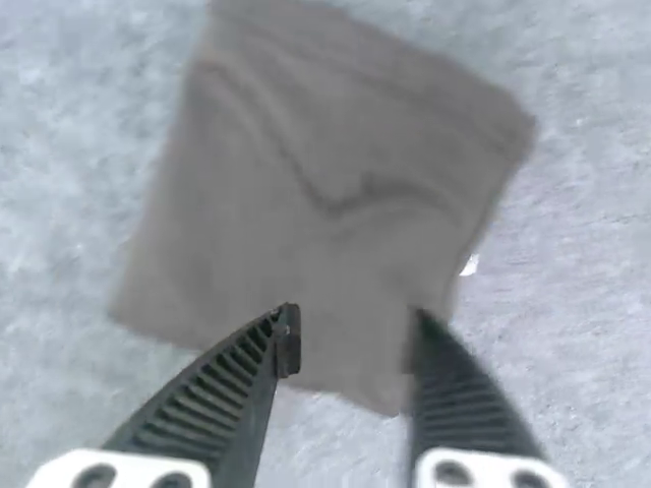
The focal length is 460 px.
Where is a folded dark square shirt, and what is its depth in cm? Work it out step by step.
Position in the image: (336, 183)
Edges: (165, 145), (471, 252)
Span in pixels = sqrt((471 - 165)^2 + (252 - 145)^2) = 324 px
Physical span: about 18.8 cm
Distance = focal length * physical span / span in pixels = 460 * 18.8 / 324 = 26.7 cm
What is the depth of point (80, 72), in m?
0.226
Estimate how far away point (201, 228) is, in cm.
25.0
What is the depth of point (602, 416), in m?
0.330
